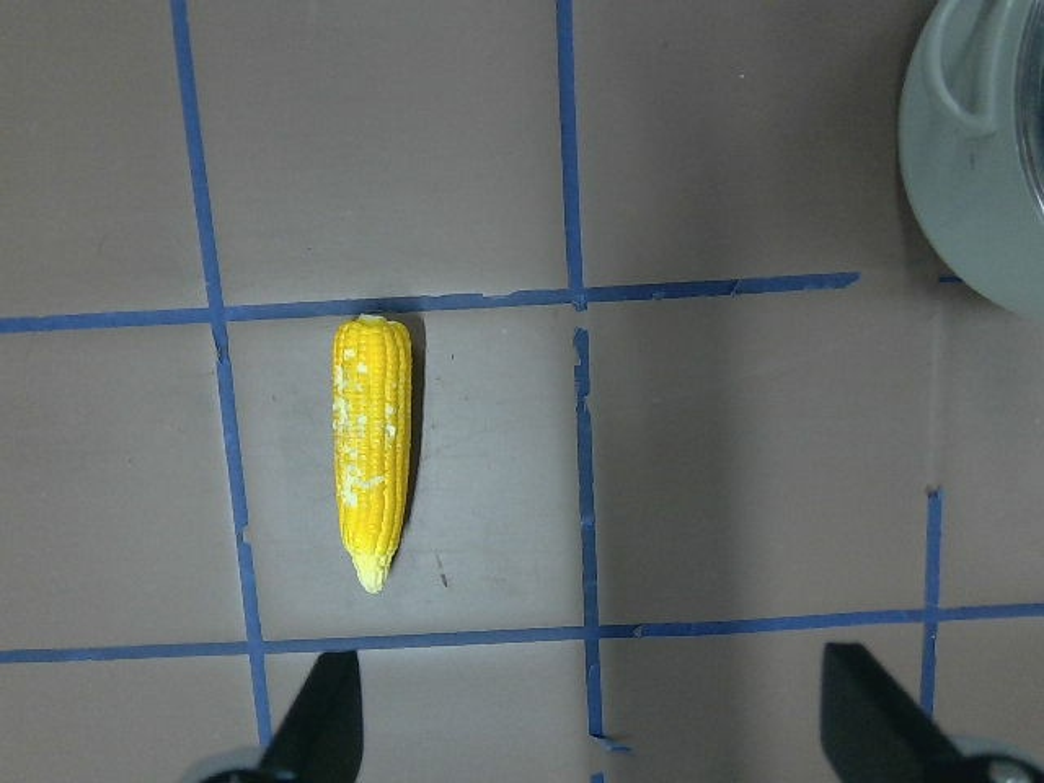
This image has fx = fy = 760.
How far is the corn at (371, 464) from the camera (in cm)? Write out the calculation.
Real size ≈ 18.1 cm
Endpoints: (371, 317), (371, 592)
Apparent size = 592 - 317 = 275 px
Distance = focal length × real size / apparent size = 760 × 18.1 / 275 = 50.0 cm
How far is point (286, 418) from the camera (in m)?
0.509
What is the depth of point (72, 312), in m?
0.496
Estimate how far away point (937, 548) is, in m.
0.522
